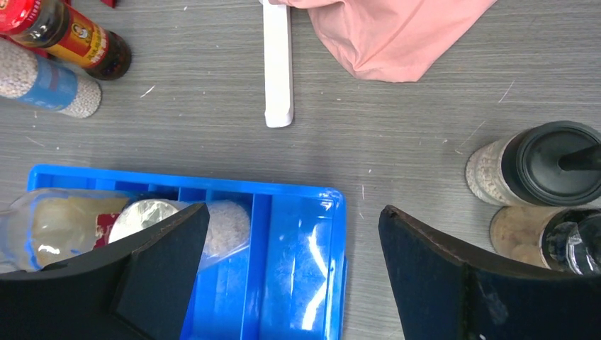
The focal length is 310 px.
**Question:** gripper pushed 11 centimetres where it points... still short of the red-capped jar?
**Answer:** yes

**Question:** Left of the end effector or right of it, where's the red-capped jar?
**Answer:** Left, as far as I can tell.

